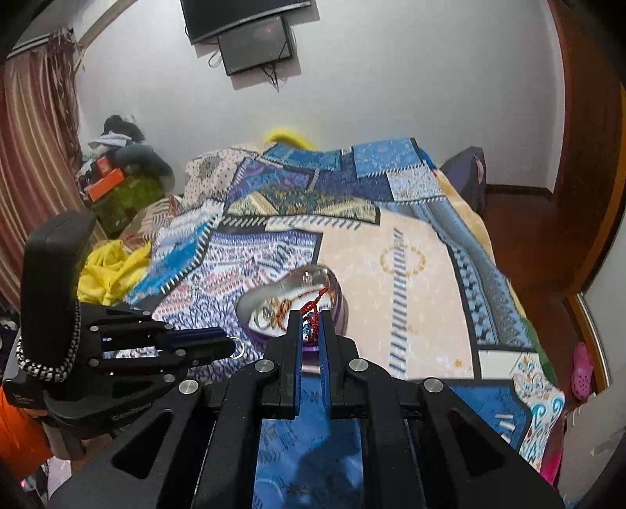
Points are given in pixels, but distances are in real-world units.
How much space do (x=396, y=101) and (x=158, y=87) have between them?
153.9 cm

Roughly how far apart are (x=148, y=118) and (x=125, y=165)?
40.0 cm

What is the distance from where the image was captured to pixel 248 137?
4.426 feet

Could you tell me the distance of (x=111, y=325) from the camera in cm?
12.9

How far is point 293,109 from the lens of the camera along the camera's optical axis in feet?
3.960

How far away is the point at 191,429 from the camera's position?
0.167ft

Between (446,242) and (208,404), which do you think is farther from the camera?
(446,242)

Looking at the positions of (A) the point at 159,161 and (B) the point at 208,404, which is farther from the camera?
(A) the point at 159,161

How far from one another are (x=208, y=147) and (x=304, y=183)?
44.78 inches

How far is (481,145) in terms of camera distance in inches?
43.73

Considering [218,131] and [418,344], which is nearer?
[418,344]

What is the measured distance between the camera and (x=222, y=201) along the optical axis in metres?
0.558

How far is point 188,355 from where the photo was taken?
139 mm

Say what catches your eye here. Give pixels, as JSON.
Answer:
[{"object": "red cord bracelet", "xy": [312, 309]}]

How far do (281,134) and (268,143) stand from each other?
572 millimetres

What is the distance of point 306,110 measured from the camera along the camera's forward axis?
47.16 inches

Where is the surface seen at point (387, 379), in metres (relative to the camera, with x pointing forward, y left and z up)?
(0.071, -0.028, -0.041)

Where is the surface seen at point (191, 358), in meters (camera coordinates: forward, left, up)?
(0.138, 0.076, -0.066)
